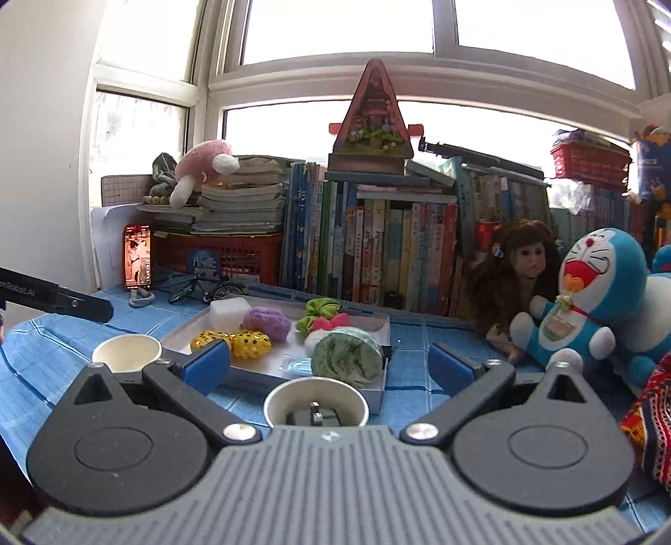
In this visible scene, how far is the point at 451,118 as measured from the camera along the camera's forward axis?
70.6 cm

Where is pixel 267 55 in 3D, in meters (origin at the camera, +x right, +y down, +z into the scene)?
(-0.205, -0.677, 0.820)

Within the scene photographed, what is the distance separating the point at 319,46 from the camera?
2.524 feet

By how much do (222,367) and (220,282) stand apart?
1.915 feet

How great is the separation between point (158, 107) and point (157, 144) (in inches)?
4.49

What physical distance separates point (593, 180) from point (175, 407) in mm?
790

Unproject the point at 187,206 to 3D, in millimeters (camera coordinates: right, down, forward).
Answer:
(-324, -137, 642)

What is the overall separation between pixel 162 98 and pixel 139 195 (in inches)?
11.39

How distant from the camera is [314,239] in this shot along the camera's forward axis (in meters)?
0.649

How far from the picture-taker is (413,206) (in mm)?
616

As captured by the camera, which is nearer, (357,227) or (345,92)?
(357,227)

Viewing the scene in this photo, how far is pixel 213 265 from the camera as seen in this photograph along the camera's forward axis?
0.688 metres

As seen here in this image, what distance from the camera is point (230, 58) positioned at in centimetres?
82.7

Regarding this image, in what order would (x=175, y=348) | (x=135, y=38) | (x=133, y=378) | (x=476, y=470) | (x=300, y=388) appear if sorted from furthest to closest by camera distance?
(x=135, y=38)
(x=175, y=348)
(x=300, y=388)
(x=133, y=378)
(x=476, y=470)

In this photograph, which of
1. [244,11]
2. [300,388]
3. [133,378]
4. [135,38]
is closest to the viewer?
[133,378]

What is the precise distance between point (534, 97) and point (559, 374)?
2.764 ft

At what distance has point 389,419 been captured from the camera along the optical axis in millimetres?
310

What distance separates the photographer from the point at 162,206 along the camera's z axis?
0.643 m

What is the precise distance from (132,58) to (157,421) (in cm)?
89.1

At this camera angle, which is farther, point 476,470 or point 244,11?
point 244,11

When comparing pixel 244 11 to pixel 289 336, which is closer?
pixel 289 336

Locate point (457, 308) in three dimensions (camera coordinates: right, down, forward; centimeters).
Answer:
(25.6, 8.5, 59.8)

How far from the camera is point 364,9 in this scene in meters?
0.697
